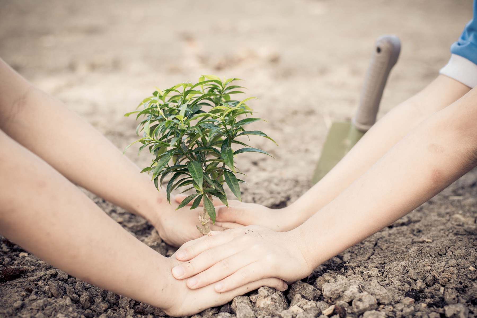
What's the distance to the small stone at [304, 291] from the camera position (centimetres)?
39.1cm
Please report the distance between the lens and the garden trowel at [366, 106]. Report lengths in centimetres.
60.6cm
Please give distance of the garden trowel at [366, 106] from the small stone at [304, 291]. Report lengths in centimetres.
32.4cm
